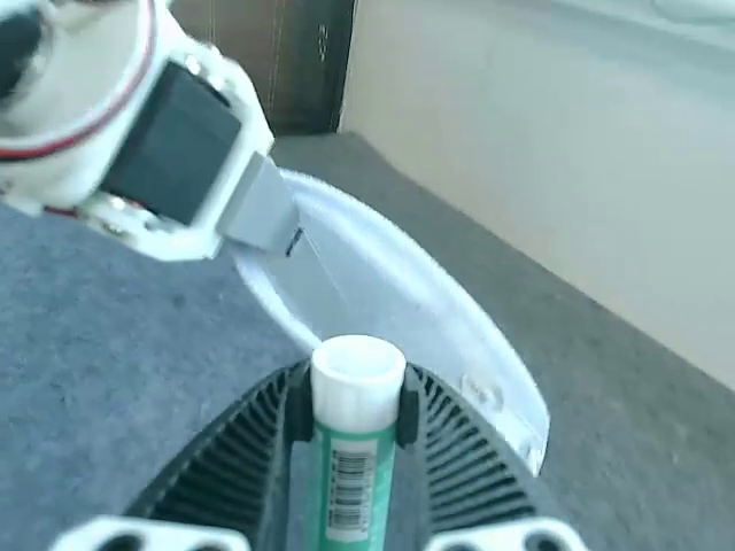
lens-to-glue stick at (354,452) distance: 12 cm.
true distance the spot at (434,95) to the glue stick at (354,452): 58 cm.
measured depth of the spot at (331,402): 11 cm.
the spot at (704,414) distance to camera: 41 cm.
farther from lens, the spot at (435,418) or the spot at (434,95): The spot at (434,95).
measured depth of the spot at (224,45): 65 cm.
